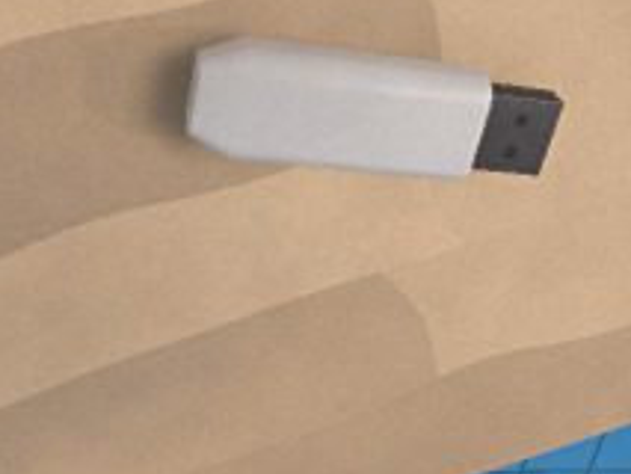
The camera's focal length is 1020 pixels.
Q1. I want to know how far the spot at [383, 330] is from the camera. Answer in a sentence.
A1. It's 16.8 centimetres away.

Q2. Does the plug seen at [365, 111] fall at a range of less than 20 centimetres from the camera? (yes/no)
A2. yes

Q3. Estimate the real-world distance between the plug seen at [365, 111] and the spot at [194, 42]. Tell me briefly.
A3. Close to 2.5 centimetres.

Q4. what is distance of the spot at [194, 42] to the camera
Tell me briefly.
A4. Roughly 13.5 centimetres.

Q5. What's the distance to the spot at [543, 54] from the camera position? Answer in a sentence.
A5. Its depth is about 14.6 centimetres.

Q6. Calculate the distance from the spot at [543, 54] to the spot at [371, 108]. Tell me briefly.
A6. Close to 2.9 centimetres.

